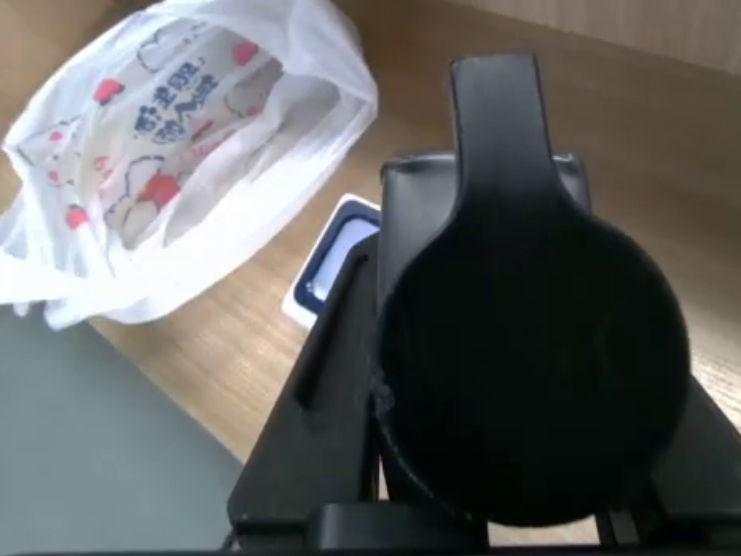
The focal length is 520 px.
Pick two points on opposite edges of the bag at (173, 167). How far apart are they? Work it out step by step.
Actual span ≈ 21.5 cm
Edges: (80, 51), (246, 257)
Apparent span = √((246 − 80)² + (257 − 51)²) = 265 px
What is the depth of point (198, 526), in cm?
116.0
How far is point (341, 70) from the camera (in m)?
0.457
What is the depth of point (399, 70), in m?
0.546
